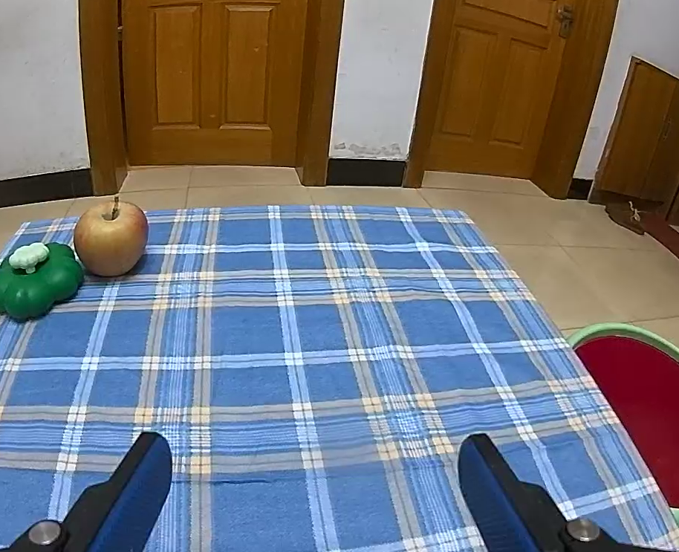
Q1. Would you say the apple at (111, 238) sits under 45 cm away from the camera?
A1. yes

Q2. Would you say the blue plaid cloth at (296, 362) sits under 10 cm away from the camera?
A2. no

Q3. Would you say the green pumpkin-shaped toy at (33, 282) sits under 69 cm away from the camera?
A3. yes

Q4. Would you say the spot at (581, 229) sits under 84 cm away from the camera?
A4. no

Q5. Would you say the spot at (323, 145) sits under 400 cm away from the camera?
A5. yes

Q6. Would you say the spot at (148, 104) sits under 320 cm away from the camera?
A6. yes

